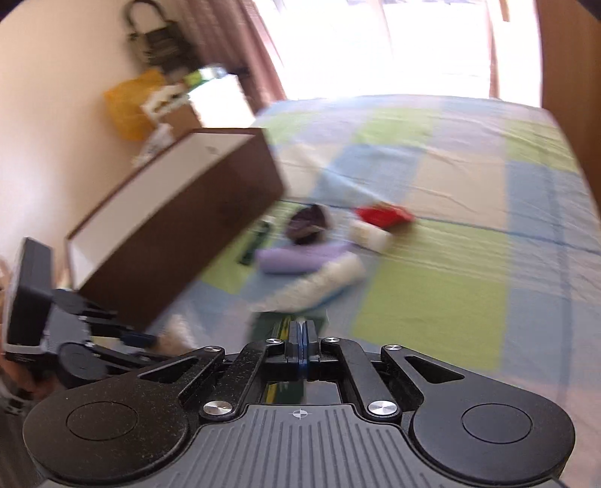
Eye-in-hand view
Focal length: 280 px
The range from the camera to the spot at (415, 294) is 27 cm.
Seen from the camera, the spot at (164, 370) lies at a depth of 7 cm.
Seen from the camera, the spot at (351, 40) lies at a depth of 141 cm.
